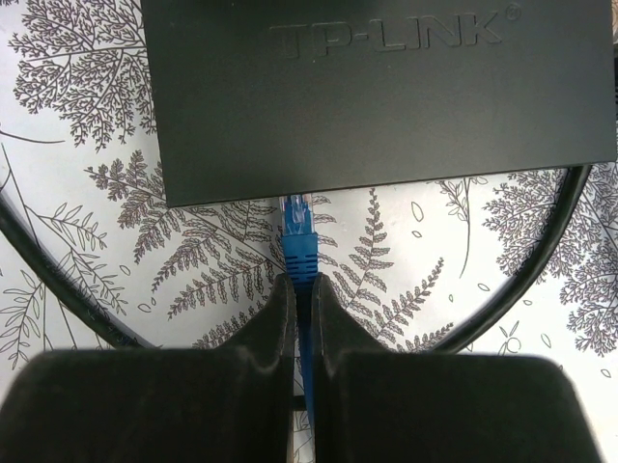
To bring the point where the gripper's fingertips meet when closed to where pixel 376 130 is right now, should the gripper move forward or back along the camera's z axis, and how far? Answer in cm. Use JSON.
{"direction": "back", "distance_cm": 2.4}

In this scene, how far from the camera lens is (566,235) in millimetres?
161

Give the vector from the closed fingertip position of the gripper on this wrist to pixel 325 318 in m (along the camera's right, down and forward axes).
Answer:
(0.006, 0.002, -0.051)

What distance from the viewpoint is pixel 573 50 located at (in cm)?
12.9

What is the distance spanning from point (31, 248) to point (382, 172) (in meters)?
0.14

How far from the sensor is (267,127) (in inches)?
4.83

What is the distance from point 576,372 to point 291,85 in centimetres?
17.1

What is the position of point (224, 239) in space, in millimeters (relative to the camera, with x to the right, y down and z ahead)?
(-34, 2, 151)

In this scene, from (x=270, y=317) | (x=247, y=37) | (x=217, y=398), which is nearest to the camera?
(x=217, y=398)

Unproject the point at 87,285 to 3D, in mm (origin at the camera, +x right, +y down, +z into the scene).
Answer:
(-87, 20, 148)

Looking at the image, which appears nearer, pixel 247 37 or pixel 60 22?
pixel 247 37

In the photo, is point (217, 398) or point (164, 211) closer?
point (217, 398)

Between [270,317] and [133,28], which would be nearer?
[270,317]

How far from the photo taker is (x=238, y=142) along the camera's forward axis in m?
0.12

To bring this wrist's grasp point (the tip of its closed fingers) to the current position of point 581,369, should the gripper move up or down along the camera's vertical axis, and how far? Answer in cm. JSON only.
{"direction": "down", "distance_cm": 4.0}

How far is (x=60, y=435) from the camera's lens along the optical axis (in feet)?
0.10

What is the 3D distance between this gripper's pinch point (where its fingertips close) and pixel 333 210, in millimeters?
31

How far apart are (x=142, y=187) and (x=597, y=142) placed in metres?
0.17

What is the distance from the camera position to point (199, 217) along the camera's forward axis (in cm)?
14.9

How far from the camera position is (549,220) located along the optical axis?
0.16 m

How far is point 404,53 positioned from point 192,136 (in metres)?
0.07

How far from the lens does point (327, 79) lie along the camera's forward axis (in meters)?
0.12

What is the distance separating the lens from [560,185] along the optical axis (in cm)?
15.9

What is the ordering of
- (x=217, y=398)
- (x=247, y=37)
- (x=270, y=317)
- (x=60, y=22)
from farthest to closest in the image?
(x=60, y=22) > (x=247, y=37) > (x=270, y=317) > (x=217, y=398)

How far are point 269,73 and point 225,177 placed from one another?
0.118 ft

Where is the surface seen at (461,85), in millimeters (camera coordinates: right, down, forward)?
(51, -51, 128)

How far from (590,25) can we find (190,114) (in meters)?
0.14
